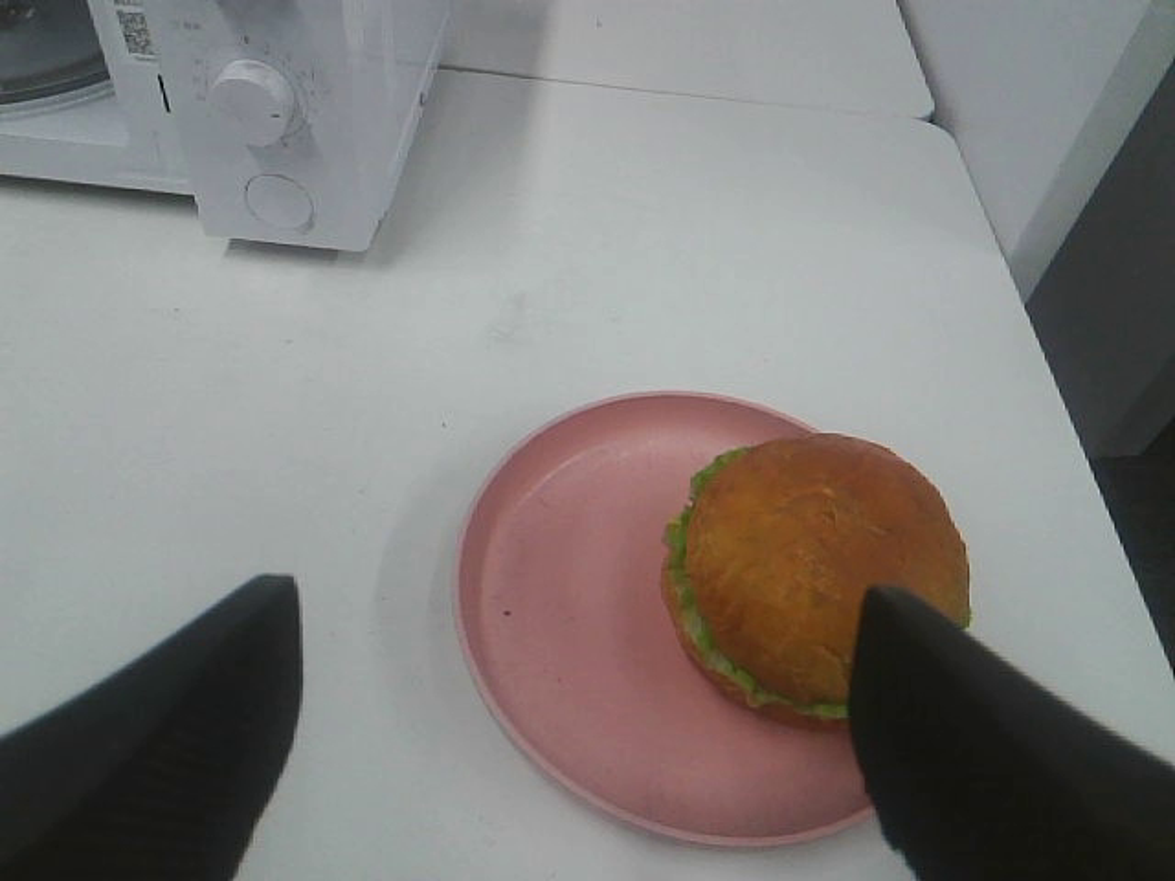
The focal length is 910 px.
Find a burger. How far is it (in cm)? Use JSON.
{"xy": [816, 558], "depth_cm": 30.6}
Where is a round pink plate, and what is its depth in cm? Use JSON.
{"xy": [570, 608], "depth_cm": 38.8}
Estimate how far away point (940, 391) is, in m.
0.497
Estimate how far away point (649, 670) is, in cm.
37.2
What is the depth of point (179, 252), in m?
0.527
